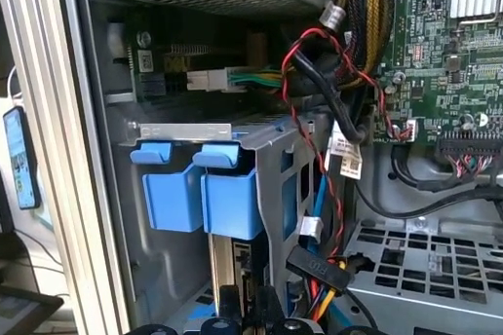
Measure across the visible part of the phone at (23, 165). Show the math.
Actual size ≈ 16.1 cm
Endpoints: (14, 108), (31, 208)
Size in pixels = √((31 - 14)² + (208 - 108)²) = 101 px
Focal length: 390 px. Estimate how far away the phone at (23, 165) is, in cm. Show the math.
Distance from the camera = focal length · actual size / size in pixels = 390 · 16.1 / 101 = 62.2 cm
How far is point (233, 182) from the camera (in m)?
0.153
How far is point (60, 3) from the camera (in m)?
0.150
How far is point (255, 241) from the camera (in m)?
0.164
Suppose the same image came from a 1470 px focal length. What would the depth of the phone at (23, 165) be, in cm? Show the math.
Distance from the camera = focal length · actual size / size in pixels = 1470 · 16.1 / 101 = 234.3 cm
